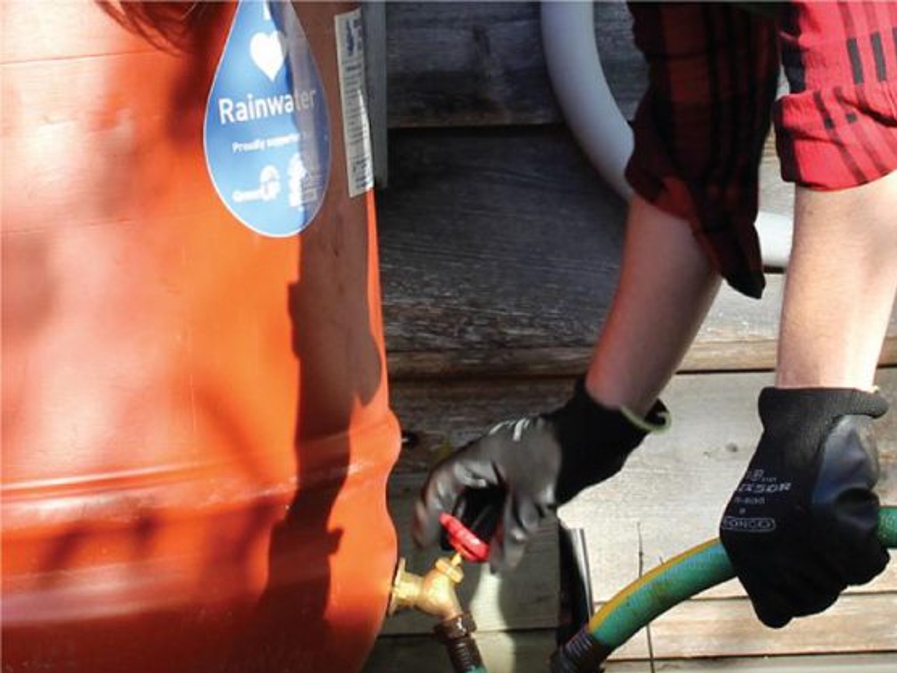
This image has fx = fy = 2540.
The shirt cuff at (859, 129) sits 1.6 m from the camera.
